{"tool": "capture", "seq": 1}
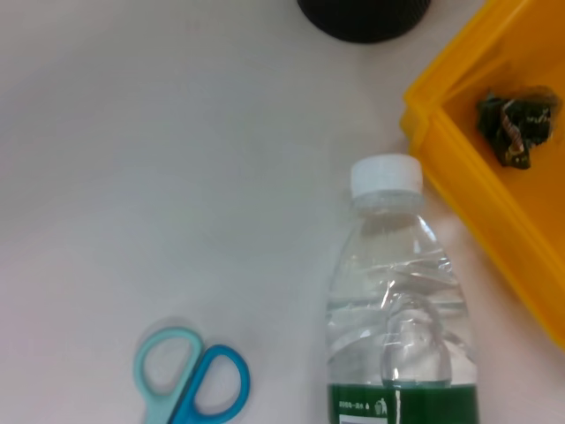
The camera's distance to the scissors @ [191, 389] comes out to 0.241 m.
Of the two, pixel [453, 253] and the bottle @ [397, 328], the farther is pixel [453, 253].
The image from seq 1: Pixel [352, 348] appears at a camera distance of 0.215 m.
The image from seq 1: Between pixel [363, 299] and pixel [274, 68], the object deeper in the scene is pixel [274, 68].
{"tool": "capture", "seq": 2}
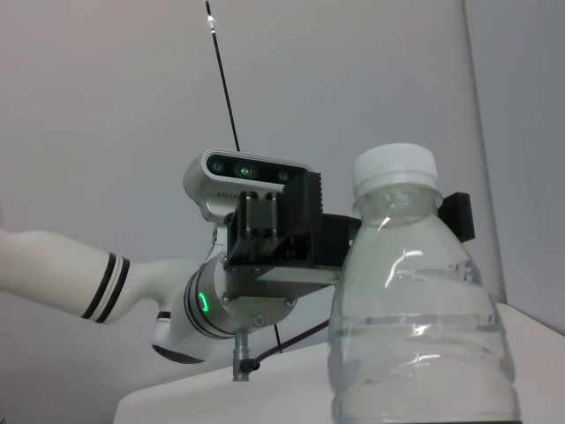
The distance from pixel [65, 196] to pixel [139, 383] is 0.285 m.
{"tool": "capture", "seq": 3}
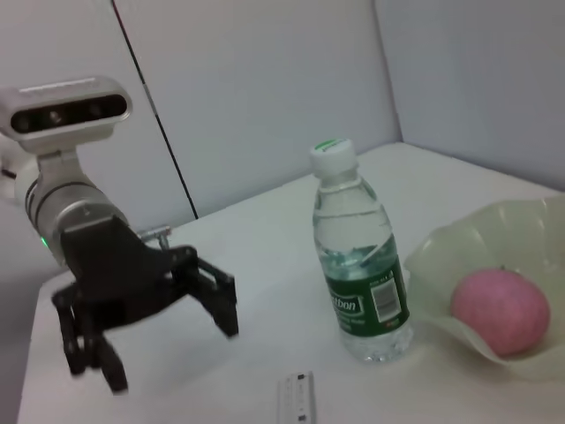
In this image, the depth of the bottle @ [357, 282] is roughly 0.393 m.
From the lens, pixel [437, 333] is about 0.438 m away.
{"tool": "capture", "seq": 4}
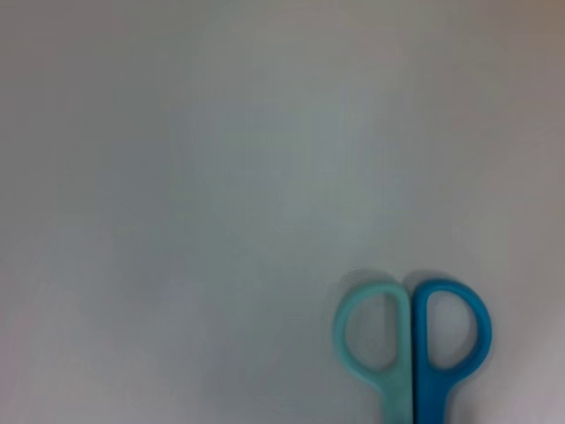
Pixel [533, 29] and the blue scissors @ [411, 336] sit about 0.114 m from each other.
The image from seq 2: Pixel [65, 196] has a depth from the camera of 0.720 m.
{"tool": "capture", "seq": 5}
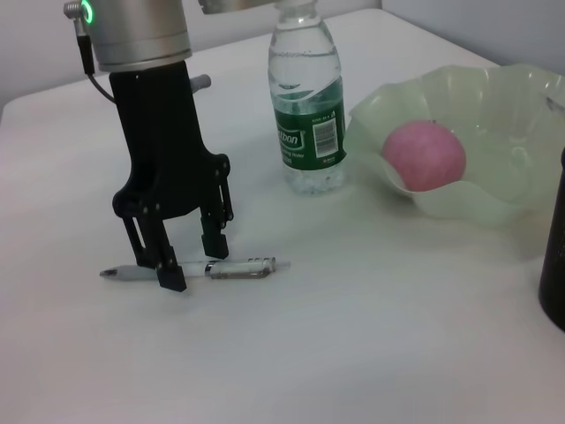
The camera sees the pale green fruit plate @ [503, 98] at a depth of 0.497 m.
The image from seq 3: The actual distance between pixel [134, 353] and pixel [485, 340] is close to 0.334 m.
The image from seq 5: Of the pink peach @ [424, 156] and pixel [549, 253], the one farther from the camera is the pink peach @ [424, 156].
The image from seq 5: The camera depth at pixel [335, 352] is 0.336 m.
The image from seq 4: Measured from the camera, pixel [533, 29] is 0.186 m away.
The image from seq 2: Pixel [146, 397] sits 0.739 m from the camera.
